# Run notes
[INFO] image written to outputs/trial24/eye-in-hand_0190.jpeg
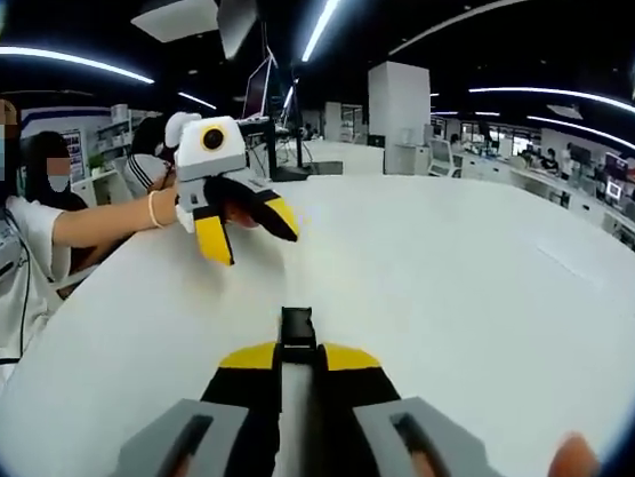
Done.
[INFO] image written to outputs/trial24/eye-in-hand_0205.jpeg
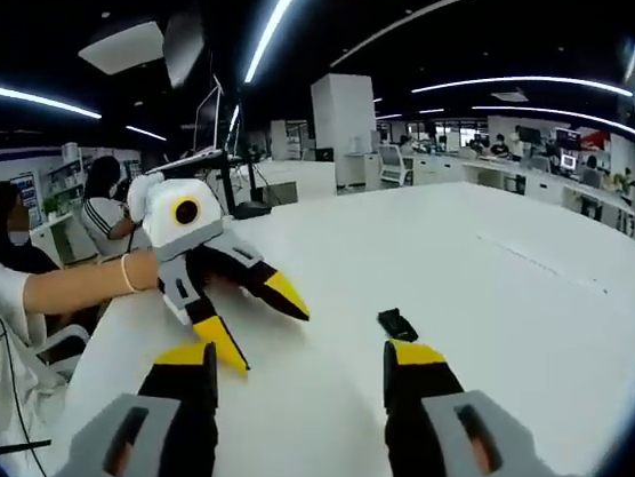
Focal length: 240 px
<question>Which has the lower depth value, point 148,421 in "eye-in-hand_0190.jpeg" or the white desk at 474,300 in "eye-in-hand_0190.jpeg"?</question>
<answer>point 148,421 in "eye-in-hand_0190.jpeg"</answer>
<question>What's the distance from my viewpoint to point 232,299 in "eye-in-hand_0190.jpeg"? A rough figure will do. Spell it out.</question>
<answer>seventeen centimetres</answer>
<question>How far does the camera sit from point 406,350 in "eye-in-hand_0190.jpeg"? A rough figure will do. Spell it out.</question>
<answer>thirteen centimetres</answer>
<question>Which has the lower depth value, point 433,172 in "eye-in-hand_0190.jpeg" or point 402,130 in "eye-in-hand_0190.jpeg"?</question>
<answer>point 433,172 in "eye-in-hand_0190.jpeg"</answer>
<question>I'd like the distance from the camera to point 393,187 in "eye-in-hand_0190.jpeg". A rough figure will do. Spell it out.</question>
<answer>fifty-four centimetres</answer>
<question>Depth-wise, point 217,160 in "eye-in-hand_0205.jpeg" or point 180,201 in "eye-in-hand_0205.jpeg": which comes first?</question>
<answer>point 180,201 in "eye-in-hand_0205.jpeg"</answer>
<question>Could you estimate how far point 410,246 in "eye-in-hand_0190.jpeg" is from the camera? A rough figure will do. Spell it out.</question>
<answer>twenty-six centimetres</answer>
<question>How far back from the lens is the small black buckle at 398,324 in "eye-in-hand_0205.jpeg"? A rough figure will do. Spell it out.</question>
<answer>twenty centimetres</answer>
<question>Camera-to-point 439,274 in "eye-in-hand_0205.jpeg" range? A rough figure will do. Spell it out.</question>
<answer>twenty-seven centimetres</answer>
